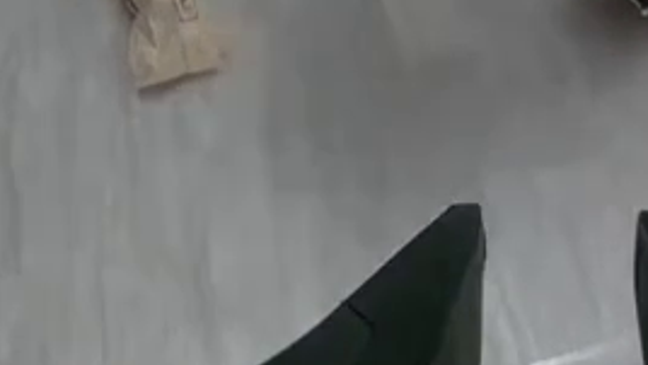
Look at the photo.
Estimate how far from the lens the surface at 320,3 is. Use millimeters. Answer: around 251 mm
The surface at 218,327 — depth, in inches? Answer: around 8.0 in
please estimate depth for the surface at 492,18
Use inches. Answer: around 9.9 in
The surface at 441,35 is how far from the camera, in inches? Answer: around 9.7 in
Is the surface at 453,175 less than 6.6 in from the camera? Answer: no
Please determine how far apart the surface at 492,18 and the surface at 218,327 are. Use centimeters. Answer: around 12.7 cm
